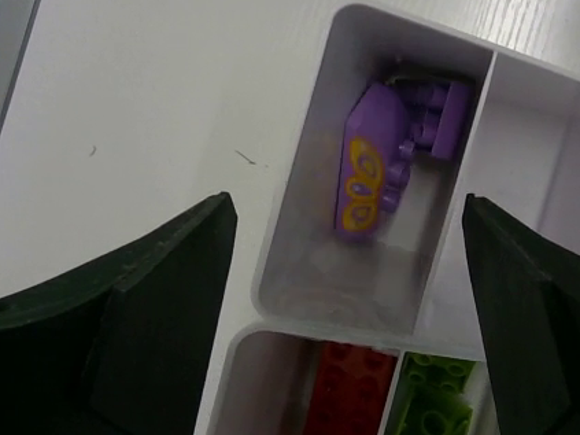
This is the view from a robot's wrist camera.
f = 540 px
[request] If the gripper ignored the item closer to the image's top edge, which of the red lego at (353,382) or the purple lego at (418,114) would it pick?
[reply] the red lego
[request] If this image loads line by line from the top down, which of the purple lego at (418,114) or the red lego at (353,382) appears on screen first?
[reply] the purple lego
